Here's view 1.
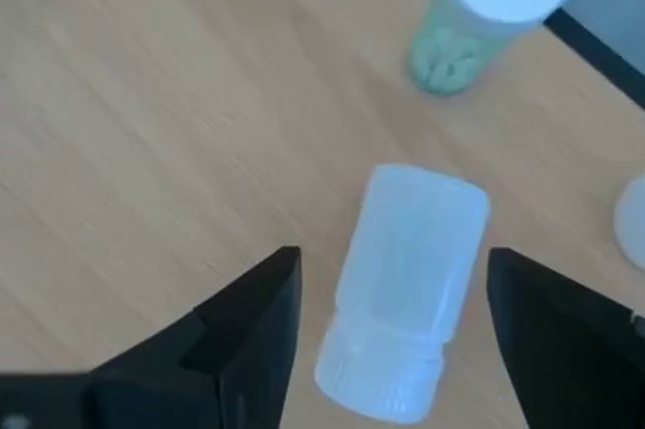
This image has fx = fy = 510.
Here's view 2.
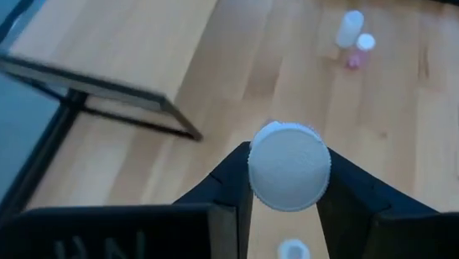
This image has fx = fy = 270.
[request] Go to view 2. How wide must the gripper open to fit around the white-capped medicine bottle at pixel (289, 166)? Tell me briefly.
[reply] About 2.5 cm, judging by the image.
